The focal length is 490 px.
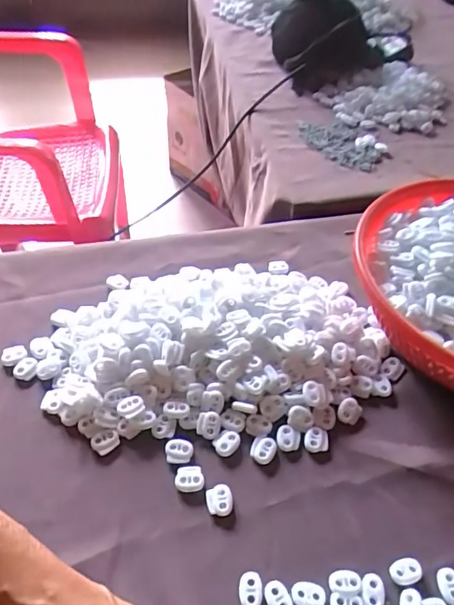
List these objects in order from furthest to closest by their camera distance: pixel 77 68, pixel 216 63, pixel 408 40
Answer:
pixel 77 68 → pixel 216 63 → pixel 408 40

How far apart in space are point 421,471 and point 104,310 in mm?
314

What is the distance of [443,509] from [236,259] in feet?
1.01

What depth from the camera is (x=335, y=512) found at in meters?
0.37

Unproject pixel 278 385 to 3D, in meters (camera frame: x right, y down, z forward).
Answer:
(0.045, 0.073, 0.429)

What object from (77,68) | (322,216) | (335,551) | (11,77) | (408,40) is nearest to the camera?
(335,551)

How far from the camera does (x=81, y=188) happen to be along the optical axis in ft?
3.24

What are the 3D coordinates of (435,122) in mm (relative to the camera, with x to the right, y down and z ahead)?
(306, -263, 717)

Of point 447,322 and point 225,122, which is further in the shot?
point 225,122

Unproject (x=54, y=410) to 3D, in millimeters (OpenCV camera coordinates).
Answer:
(-145, 91, 417)

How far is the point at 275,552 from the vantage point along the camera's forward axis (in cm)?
35.1

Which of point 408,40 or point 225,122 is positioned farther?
point 225,122

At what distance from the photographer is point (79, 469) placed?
39.1cm

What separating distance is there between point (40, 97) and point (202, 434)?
1664mm

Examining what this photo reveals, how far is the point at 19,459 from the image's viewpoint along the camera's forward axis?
1.287 feet

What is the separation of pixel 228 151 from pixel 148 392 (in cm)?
58.9

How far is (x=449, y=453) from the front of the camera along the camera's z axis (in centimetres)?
40.5

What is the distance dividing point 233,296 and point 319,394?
0.12 meters

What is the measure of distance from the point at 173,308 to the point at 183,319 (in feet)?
0.05

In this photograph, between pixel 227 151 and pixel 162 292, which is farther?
pixel 227 151

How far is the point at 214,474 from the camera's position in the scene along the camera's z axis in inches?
15.42

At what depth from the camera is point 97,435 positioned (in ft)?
1.32

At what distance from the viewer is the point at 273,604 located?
329mm
